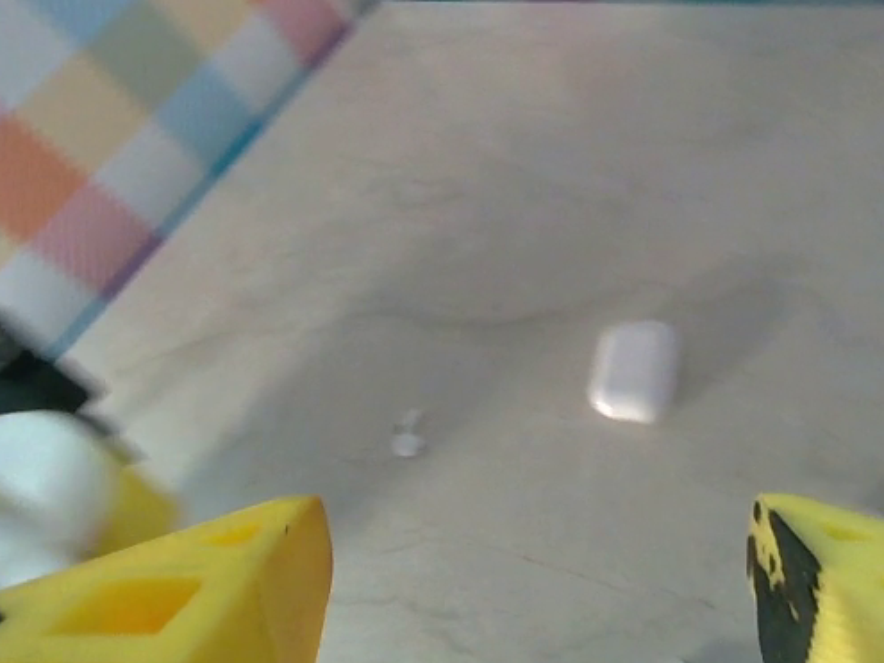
range to the closed white case @ (x=636, y=369) from gripper tips: 299 millimetres.
